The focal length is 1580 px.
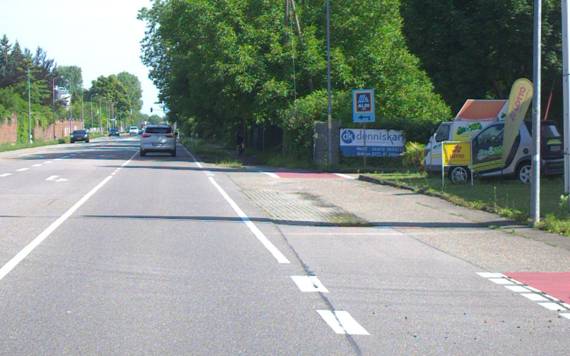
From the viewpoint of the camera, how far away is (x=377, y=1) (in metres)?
72.5

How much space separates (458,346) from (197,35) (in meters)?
61.6

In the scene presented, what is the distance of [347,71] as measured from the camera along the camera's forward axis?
70667 millimetres

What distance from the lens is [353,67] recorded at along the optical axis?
231ft

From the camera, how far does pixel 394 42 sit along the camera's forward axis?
233ft

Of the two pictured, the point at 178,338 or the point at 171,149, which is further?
the point at 171,149

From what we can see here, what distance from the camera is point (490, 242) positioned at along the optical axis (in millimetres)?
21031

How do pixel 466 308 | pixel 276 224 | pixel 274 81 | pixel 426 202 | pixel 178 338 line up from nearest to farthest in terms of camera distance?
1. pixel 178 338
2. pixel 466 308
3. pixel 276 224
4. pixel 426 202
5. pixel 274 81

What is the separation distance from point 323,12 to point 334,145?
13.2 metres

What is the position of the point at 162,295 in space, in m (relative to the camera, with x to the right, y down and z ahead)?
(-1.07, 1.03, 13.86)

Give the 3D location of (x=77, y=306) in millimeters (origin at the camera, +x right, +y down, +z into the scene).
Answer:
(-1716, 1061, 13023)

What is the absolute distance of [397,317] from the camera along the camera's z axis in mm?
12666

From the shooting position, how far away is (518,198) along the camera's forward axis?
99.4 feet

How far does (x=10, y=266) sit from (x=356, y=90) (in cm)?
4777

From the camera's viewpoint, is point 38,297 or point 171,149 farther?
point 171,149

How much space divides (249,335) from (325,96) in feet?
173

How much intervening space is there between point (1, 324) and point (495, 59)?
43626 millimetres

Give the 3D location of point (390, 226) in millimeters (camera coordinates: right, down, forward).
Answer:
(1635, 749, 24687)

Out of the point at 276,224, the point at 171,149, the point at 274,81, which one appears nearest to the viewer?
the point at 276,224

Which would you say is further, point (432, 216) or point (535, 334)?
point (432, 216)

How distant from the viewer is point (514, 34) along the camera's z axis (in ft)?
174

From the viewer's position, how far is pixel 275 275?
52.1ft

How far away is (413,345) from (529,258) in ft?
25.5
